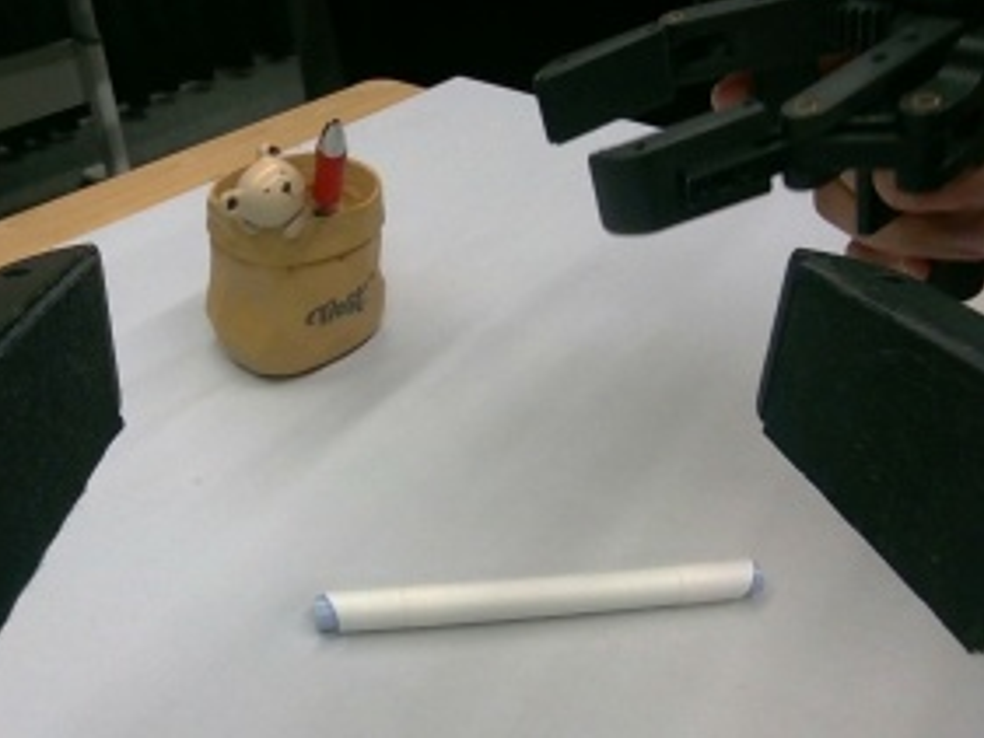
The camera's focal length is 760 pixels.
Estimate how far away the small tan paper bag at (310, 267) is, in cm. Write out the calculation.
True size ~ 7.4 cm
Opposite edges: (211, 267), (379, 267)
Size in the image = 379 - 211 = 168 px
Depth = focal length * true size / size in the image = 760 * 7.4 / 168 = 33.5 cm
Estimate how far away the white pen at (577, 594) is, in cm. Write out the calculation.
True size ~ 14.4 cm
Opposite edges: (317, 614), (760, 580)
Size in the image = sqrt((760 - 317)**2 + (614 - 580)**2) = 444 px
Depth = focal length * true size / size in the image = 760 * 14.4 / 444 = 24.6 cm
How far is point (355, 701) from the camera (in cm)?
22.7
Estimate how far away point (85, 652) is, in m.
0.241
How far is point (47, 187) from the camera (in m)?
2.028
